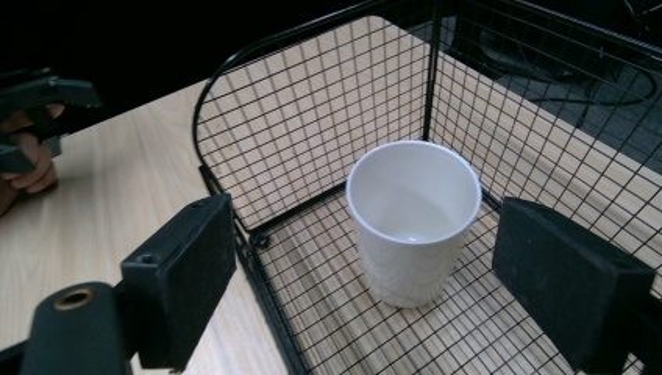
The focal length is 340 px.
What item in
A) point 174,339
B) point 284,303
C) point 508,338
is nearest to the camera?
point 174,339

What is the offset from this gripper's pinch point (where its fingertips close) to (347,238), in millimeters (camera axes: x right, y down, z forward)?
(6, 35, 181)

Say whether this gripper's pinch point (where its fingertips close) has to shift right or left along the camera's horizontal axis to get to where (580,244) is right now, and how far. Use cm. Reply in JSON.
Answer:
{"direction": "right", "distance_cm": 4.0}

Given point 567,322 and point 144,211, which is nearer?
point 567,322

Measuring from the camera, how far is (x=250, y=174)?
1.185ft

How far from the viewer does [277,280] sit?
0.908 ft

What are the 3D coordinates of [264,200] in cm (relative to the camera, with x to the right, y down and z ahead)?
(-6.4, 1.2, 33.6)

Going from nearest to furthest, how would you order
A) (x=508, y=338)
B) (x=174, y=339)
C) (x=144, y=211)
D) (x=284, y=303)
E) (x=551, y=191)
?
(x=174, y=339)
(x=508, y=338)
(x=284, y=303)
(x=551, y=191)
(x=144, y=211)

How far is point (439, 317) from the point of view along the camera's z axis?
24.1cm

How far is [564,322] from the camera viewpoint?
0.07 metres

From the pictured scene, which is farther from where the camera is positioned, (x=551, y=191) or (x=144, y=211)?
(x=144, y=211)

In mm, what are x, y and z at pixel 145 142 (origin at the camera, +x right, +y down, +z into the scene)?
(-230, -57, 423)

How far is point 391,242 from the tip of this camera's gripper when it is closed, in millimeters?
62

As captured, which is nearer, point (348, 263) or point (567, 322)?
point (567, 322)

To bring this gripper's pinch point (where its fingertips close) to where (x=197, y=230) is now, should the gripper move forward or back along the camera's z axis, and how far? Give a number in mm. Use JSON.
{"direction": "back", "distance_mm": 38}

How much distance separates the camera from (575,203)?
0.28 m

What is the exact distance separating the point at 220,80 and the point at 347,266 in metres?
0.35

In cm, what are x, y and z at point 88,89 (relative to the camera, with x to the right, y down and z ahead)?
(-23.6, -9.6, 32.8)

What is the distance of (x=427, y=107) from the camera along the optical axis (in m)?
0.31

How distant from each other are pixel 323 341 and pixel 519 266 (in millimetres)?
192

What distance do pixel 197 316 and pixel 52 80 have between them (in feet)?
1.22

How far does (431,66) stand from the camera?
27.9cm

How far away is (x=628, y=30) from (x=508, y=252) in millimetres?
1723

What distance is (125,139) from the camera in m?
0.43

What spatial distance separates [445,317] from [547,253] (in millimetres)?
188

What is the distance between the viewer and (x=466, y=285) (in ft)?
0.83

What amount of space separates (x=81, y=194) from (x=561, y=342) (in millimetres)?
450
